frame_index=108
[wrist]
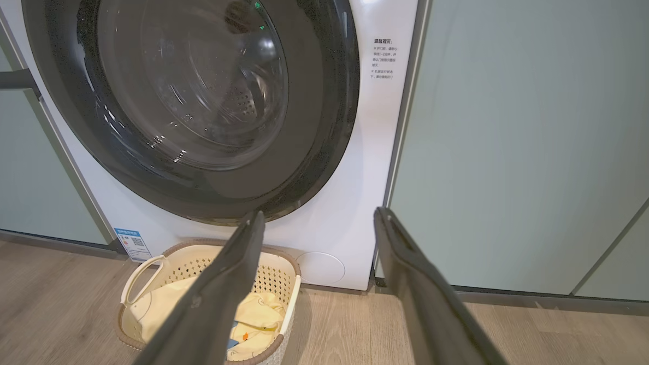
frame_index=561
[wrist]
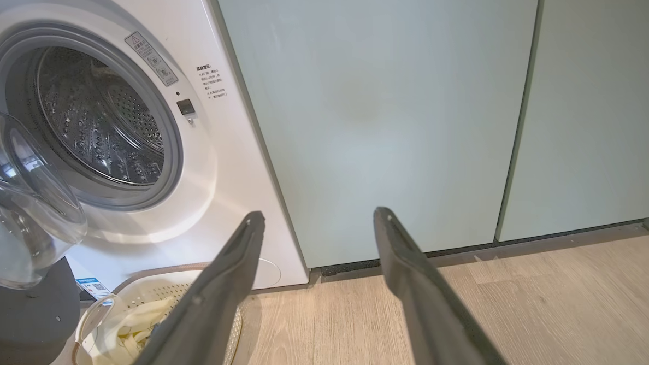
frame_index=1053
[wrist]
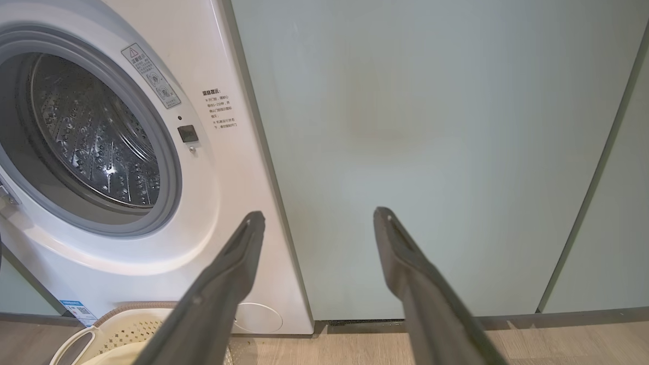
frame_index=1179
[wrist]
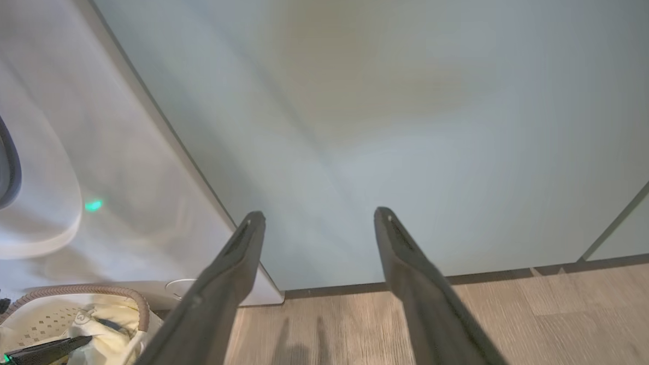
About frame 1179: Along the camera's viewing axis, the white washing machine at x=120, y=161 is 8.2 inches out.
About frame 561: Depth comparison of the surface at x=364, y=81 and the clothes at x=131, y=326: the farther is the clothes at x=131, y=326.
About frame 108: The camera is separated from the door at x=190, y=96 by 16.4 inches.
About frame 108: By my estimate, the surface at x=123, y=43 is 15.0 inches from the camera.
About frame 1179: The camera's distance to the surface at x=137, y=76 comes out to 6.5 inches.
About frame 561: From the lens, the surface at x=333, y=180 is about 19.0 inches away.
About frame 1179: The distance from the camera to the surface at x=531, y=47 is 6.1 inches.
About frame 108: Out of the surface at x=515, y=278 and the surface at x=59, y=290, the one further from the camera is the surface at x=59, y=290.
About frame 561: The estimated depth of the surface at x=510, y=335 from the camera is 19.5 inches.
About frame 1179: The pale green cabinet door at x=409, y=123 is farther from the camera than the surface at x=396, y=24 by 1.8 inches.
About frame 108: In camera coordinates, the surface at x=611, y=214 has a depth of 17.1 inches.
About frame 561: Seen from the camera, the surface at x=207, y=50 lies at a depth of 14.2 inches.
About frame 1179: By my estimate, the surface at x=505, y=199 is 10.0 inches from the camera.
